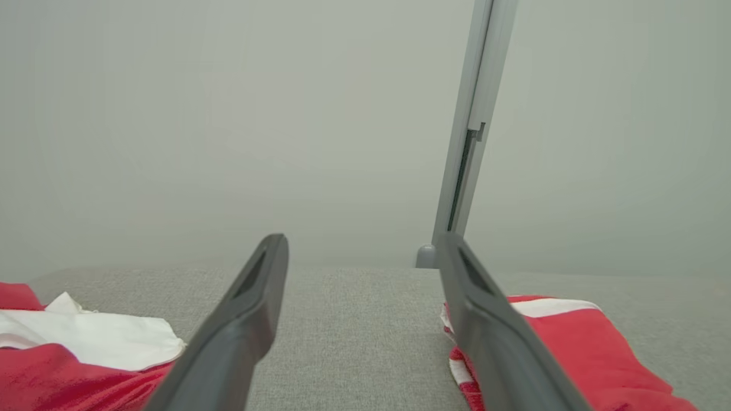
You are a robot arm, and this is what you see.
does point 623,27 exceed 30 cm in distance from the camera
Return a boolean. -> true
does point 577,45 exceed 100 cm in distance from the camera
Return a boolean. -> false
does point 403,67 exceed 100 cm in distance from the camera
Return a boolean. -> false
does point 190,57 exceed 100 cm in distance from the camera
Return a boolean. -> false
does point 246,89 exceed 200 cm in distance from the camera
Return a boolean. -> false
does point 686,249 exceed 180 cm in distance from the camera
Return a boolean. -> false
